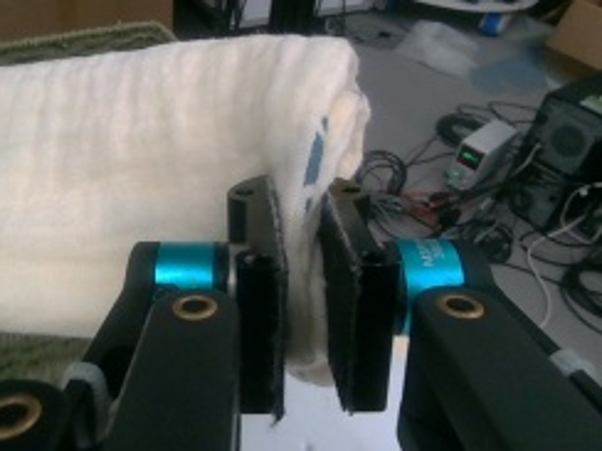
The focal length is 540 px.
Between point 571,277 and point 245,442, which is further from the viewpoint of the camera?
point 571,277

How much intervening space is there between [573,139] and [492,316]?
59.04 inches

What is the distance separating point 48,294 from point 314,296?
0.083 metres

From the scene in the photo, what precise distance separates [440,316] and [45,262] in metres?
0.112

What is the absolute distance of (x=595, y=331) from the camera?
1.345 meters

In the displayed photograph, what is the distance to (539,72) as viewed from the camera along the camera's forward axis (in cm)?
239.0

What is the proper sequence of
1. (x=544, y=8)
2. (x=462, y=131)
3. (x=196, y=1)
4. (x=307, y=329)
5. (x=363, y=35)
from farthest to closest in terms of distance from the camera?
(x=544, y=8), (x=363, y=35), (x=196, y=1), (x=462, y=131), (x=307, y=329)

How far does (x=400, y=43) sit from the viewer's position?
2.406 metres

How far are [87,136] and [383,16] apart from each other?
8.803ft

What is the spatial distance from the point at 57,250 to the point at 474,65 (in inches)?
96.85

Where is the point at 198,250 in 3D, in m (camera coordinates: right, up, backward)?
(-0.017, -0.004, -0.085)

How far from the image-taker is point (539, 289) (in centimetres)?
140.7

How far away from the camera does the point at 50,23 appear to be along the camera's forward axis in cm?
161.9

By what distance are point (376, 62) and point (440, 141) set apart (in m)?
0.566

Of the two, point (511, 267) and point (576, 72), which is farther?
point (576, 72)

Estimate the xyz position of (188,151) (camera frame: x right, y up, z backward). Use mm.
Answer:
(-31, 20, -143)

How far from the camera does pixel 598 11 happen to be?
216.8 cm

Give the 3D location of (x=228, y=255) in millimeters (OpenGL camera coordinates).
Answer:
(-12, -5, -84)

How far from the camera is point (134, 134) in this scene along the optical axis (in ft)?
0.479

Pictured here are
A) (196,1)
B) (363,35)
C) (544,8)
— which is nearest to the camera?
(196,1)

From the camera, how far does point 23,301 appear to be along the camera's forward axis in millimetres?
141

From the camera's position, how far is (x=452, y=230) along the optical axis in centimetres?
149.0
